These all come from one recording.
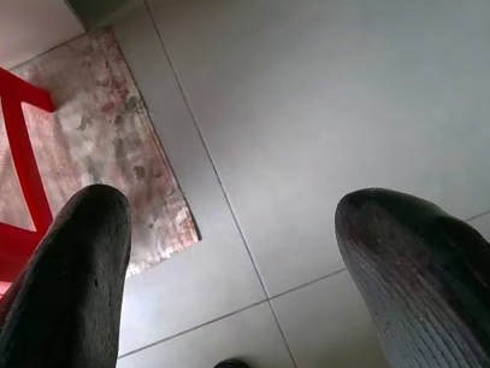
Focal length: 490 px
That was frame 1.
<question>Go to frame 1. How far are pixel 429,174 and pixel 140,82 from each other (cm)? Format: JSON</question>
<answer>{"estimate_cm": 43.2}</answer>
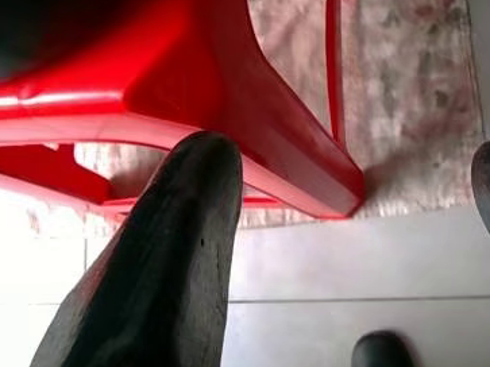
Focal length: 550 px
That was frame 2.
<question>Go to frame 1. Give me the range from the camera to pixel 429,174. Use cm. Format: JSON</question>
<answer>{"estimate_cm": 69.2}</answer>
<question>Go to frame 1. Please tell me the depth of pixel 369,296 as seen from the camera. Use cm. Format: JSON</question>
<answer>{"estimate_cm": 9.3}</answer>
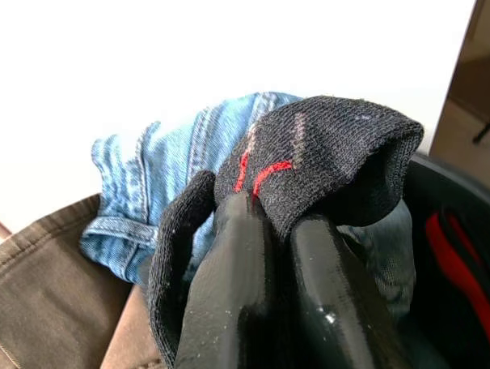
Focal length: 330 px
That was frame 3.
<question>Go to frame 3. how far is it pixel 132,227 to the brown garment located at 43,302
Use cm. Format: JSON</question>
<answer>{"estimate_cm": 6.4}</answer>
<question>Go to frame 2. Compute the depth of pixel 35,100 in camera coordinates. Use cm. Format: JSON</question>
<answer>{"estimate_cm": 28.2}</answer>
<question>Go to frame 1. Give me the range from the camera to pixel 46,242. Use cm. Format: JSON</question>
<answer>{"estimate_cm": 7.2}</answer>
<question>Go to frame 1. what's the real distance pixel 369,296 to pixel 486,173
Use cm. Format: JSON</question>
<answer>{"estimate_cm": 67.0}</answer>
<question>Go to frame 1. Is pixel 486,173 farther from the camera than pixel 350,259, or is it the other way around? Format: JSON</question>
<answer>{"estimate": "pixel 486,173"}</answer>
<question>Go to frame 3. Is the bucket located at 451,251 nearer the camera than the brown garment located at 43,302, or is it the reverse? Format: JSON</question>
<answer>{"estimate": "brown garment"}</answer>
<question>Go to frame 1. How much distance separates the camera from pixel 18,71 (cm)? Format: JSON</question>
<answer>{"estimate_cm": 75.2}</answer>
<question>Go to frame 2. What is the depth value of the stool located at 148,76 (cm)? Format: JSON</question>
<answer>{"estimate_cm": 26.5}</answer>
